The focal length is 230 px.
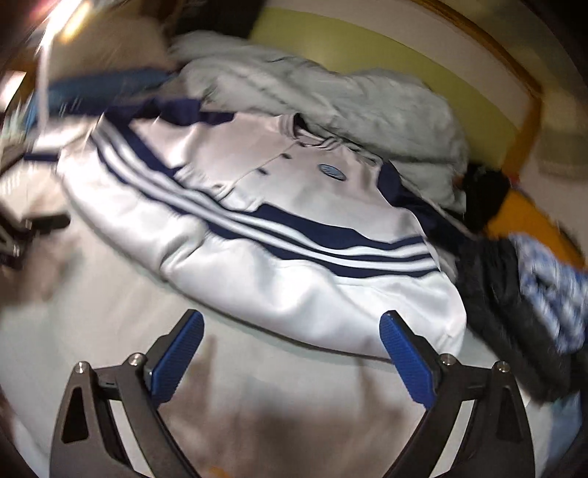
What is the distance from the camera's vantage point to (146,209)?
155 mm

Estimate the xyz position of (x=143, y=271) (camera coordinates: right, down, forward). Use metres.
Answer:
(-0.104, 0.016, 0.132)

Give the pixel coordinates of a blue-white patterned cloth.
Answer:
(551,294)

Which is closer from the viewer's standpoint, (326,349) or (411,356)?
(411,356)

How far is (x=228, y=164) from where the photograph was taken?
0.30 metres

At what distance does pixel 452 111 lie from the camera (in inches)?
17.90

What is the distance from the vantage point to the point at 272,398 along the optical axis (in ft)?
0.34

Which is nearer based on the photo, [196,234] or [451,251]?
[196,234]

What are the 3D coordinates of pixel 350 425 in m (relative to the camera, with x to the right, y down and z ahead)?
(0.035, 0.106, 0.101)

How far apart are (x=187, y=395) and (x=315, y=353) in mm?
81

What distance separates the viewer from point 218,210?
0.643ft

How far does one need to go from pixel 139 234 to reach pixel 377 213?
306 mm

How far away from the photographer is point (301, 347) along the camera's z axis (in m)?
0.13

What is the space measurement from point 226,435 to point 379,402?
97mm

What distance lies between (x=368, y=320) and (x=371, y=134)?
580 millimetres

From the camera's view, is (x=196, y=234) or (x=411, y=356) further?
(x=196, y=234)

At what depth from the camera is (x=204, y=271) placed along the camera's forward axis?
0.429ft

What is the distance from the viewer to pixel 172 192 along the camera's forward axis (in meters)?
0.19
